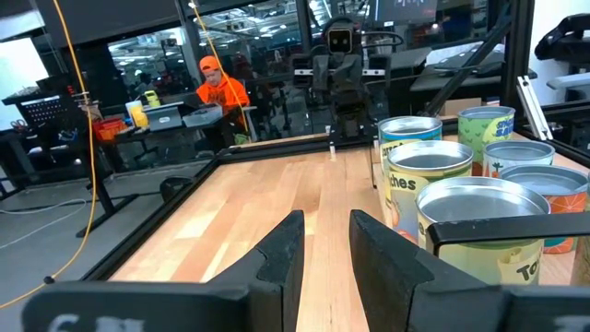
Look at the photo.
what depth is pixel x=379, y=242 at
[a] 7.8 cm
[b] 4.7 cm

a

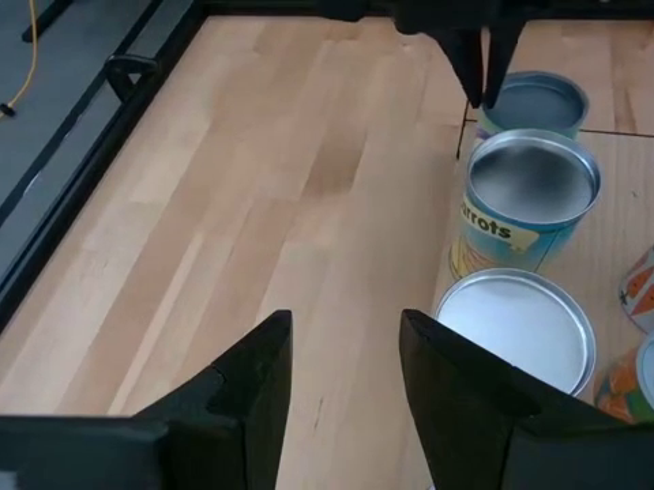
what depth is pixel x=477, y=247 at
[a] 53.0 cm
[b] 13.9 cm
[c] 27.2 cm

c

